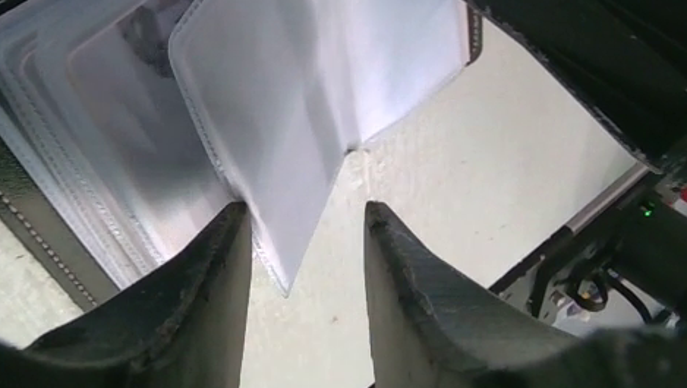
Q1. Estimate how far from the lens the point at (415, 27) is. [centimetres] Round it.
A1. 19 cm

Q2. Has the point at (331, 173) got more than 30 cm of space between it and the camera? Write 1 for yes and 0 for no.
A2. 0

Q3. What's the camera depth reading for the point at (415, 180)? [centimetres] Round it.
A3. 26 cm

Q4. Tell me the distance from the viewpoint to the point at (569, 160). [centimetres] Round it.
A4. 36 cm

